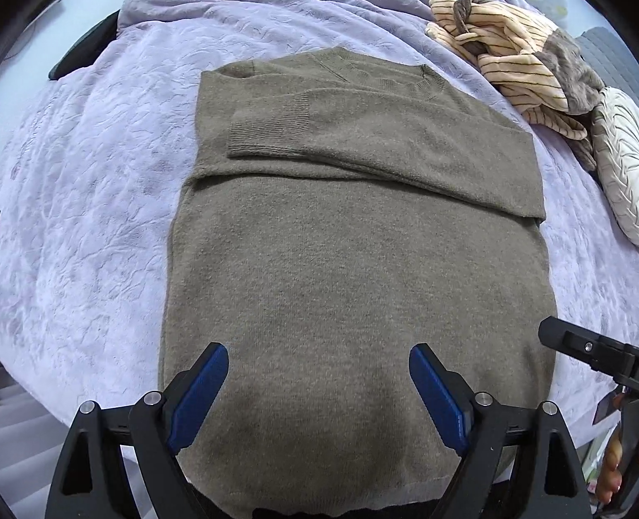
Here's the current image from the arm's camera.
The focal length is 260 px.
What distance separates the point at (311, 384) from the camera? Answer: 170 mm
Distance of the point at (167, 94) from camera < 100 mm? (Y/N) Answer: N
How much distance separates the camera from the point at (491, 134)? Answer: 239 mm
How far back from the lens is the point at (317, 310)? Answer: 187 mm
